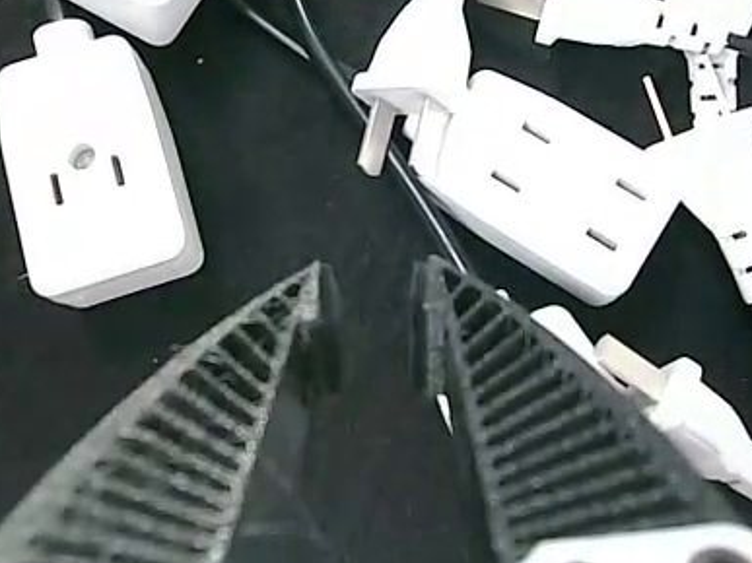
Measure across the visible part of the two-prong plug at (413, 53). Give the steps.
Real size ≈ 1.9 cm
Opposite edges: (382, 41), (466, 76)
Apparent size = √((466 − 382)² + (76 − 41)²) = 91 px
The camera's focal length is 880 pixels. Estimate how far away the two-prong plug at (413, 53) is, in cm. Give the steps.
Depth = focal length × real size / apparent size = 880 × 1.9 / 91 = 18.4 cm
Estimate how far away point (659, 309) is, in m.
0.19
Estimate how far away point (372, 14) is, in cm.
19.9
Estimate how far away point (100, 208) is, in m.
0.17
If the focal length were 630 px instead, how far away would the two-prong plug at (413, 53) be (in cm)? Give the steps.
Depth = focal length × real size / apparent size = 630 × 1.9 / 91 = 13.2 cm
